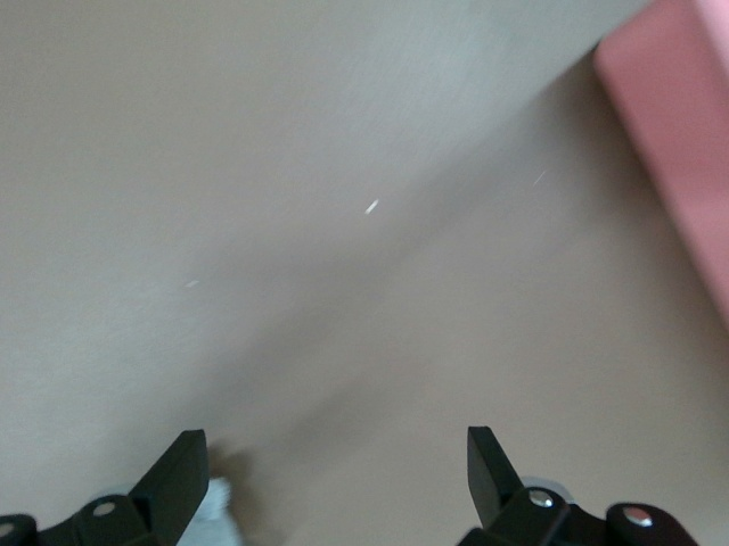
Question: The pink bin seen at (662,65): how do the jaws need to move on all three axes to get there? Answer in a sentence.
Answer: Go 16.0 centimetres right, 15.8 centimetres up and 7.3 centimetres forward.

